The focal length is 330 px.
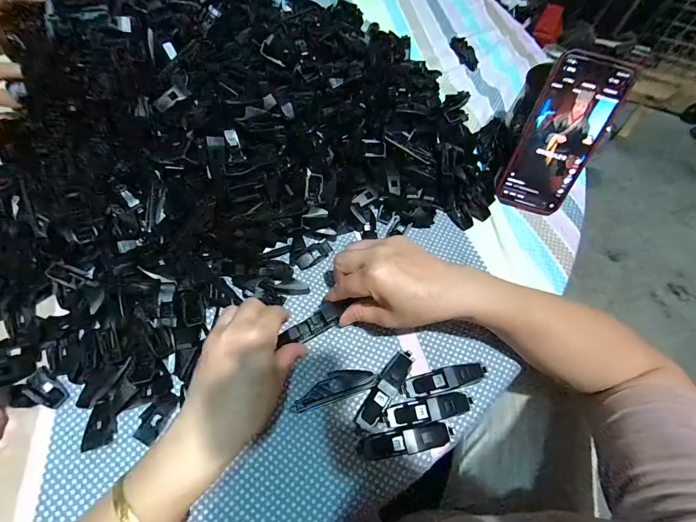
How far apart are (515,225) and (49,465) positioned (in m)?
0.499

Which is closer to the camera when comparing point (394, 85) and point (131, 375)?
point (131, 375)

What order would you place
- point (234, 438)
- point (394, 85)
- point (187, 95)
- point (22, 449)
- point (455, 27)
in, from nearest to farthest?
point (234, 438) < point (22, 449) < point (187, 95) < point (394, 85) < point (455, 27)

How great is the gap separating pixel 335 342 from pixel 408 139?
9.97 inches

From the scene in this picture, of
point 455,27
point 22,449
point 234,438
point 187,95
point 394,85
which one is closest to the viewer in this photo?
point 234,438

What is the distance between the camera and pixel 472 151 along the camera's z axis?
0.433 metres

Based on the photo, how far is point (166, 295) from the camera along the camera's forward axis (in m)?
0.314

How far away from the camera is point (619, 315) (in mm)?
1273

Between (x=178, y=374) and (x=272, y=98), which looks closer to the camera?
(x=178, y=374)

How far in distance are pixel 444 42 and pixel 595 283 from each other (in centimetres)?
115.1

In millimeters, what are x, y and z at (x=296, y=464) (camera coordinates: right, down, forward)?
(-43, 168, 274)

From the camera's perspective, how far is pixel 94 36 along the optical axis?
41.2 cm

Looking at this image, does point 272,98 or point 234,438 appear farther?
point 272,98

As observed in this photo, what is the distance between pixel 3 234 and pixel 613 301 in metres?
1.648

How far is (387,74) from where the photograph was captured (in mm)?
418

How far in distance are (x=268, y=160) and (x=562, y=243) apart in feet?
1.147

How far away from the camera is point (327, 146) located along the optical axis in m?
0.383

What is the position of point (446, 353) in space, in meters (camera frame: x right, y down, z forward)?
(0.095, 0.089, 0.321)

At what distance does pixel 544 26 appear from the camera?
2187 millimetres

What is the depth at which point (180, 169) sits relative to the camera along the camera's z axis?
0.349 metres

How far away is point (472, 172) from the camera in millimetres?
403

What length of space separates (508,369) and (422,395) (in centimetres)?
9.1

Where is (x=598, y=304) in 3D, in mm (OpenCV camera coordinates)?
(966, 166, 1280)
